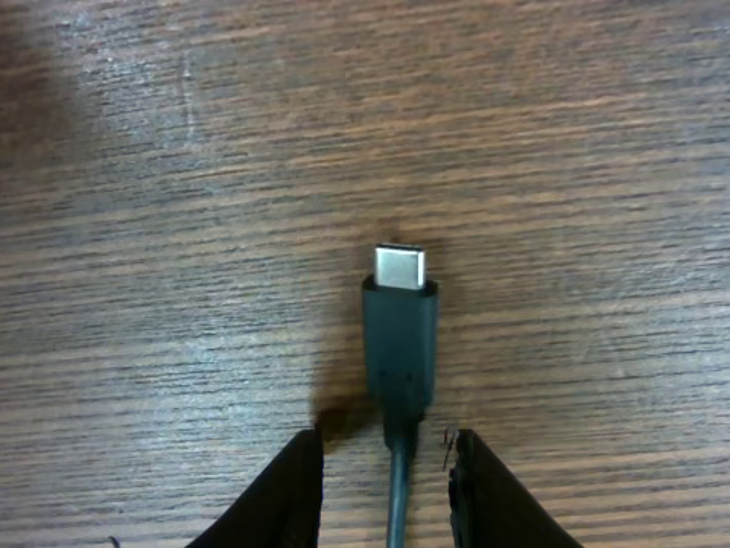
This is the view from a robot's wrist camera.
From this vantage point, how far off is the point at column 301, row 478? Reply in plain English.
From the lens, the point at column 301, row 478 is about 7.6 cm away.
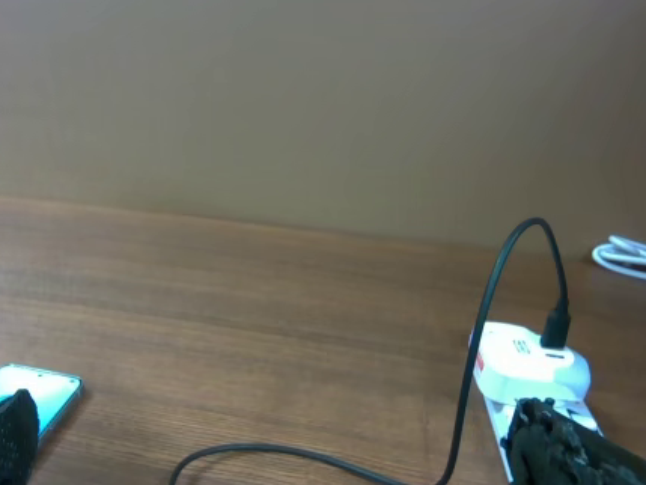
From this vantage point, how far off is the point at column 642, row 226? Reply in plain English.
From the lens, the point at column 642, row 226 is about 63.7 cm away.
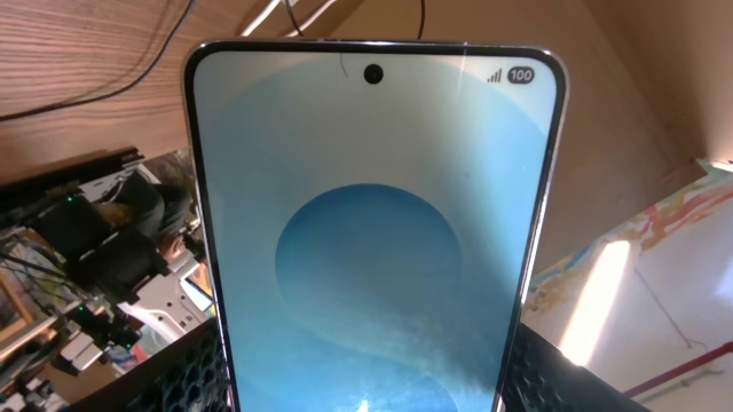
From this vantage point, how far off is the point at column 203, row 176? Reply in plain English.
From the lens, the point at column 203, row 176 is about 7.5 cm away.
